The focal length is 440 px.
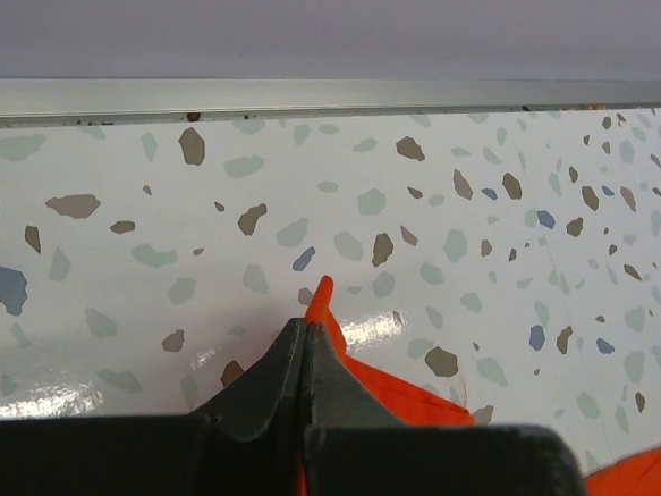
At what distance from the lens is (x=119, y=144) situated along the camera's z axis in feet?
0.701

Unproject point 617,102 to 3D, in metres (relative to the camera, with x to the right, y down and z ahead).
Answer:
(0.233, -0.118, 0.357)

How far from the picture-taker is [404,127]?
0.275 metres

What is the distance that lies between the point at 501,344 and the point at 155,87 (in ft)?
0.785

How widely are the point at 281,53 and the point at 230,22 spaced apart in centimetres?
3.7

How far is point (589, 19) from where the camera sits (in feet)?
0.873

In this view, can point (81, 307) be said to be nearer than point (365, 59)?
Yes

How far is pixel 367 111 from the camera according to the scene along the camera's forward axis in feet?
0.891

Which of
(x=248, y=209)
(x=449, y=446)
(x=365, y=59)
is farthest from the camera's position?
(x=365, y=59)

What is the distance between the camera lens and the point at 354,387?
90 mm

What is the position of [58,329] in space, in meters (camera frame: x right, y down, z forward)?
(-0.115, 0.035, 0.185)

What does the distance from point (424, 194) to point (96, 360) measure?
0.193 metres

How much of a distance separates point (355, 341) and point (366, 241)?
55 millimetres

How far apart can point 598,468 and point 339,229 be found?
0.212 meters

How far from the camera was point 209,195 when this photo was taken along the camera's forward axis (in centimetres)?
22.2

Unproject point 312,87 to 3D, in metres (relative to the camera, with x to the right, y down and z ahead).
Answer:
(-0.011, -0.094, 0.261)

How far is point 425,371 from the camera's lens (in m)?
0.238

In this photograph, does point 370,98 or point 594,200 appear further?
point 594,200

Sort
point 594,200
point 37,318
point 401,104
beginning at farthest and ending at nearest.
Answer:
point 594,200
point 401,104
point 37,318

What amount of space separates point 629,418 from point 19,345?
1.120ft

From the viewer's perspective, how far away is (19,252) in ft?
0.615

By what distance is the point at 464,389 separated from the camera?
0.243 m

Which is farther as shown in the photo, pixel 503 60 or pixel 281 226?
pixel 503 60
